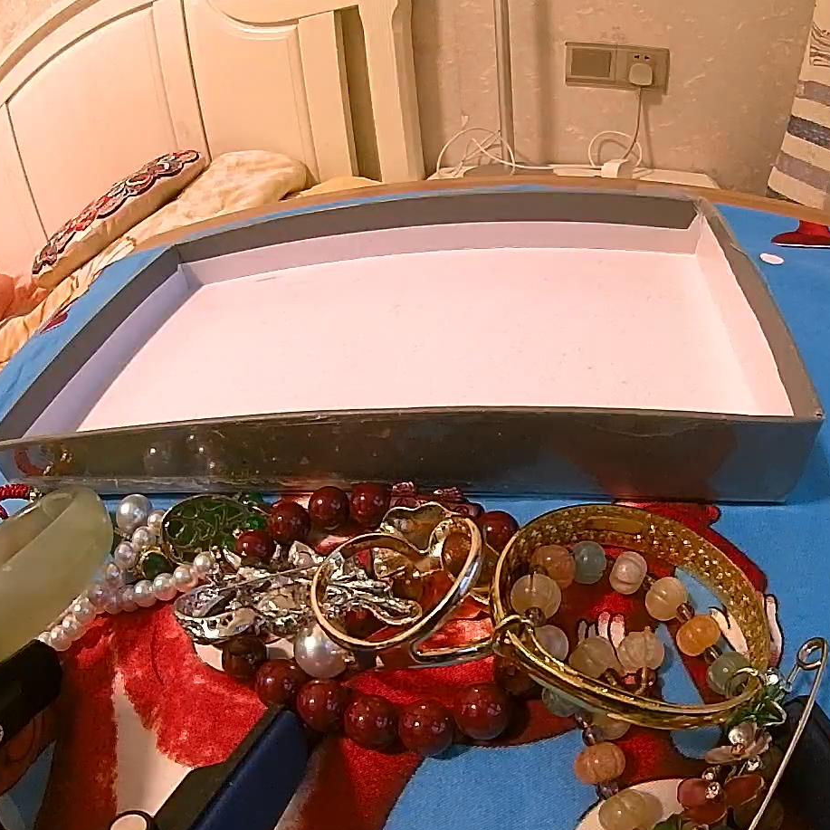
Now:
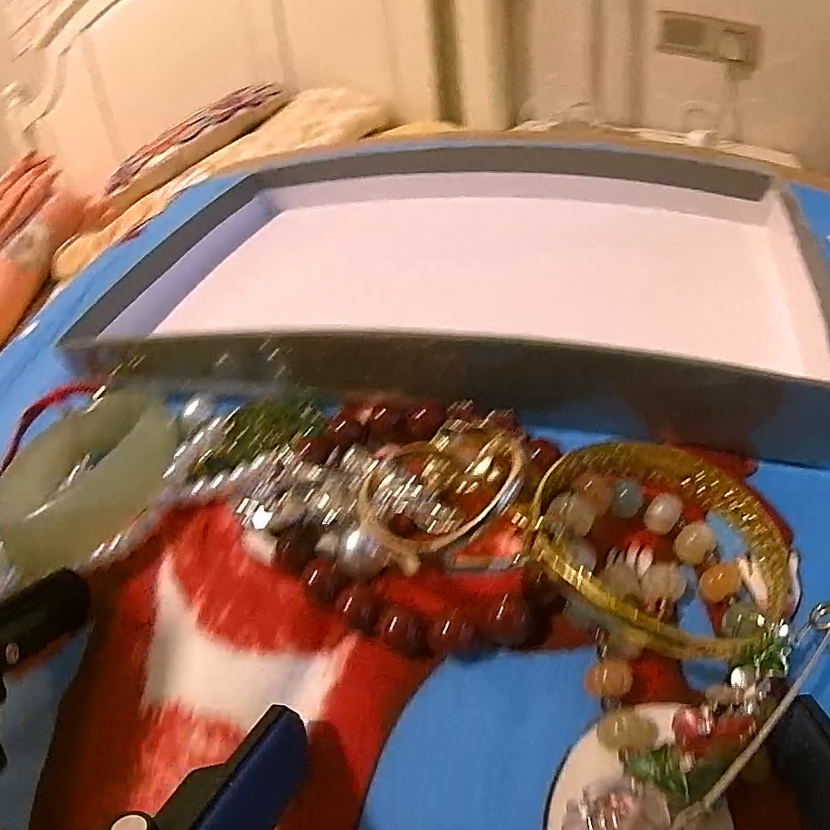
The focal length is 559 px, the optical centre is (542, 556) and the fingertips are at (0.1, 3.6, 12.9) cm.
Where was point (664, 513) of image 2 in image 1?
[629, 573]
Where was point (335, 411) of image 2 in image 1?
[273, 501]
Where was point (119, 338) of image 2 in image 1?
[48, 435]
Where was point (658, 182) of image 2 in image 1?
[582, 220]
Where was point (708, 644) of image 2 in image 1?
[698, 712]
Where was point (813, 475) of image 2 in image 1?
[778, 512]
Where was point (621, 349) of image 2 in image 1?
[565, 410]
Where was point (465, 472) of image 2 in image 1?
[418, 559]
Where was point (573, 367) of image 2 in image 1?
[517, 433]
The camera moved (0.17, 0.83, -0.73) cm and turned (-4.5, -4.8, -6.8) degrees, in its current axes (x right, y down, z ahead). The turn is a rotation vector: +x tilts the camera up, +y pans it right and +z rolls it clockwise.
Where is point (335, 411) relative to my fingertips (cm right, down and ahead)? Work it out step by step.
Same point in image 1: (273, 501)
Lens distortion: too large to triangulate
Depth by eye ~ 16.3 cm
Right of the camera ~ -6.5 cm
Down from the camera ~ -4.5 cm
From the fingertips = (right, down, depth) - fingertips = (-6.5, -4.5, 16.3) - (0.1, 3.6, 12.9) = (-6.6, -8.1, 3.4) cm
Between the fingers? no
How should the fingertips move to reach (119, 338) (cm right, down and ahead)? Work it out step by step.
Same point in image 1: (48, 435)
Lens distortion: too large to triangulate
Depth by eye ~ 15.4 cm
Right of the camera ~ -16.0 cm
Down from the camera ~ -8.2 cm
From the fingertips = (right, down, depth) - fingertips = (-16.0, -8.2, 15.4) - (0.1, 3.6, 12.9) = (-16.1, -11.8, 2.5) cm
Between the fingers? no
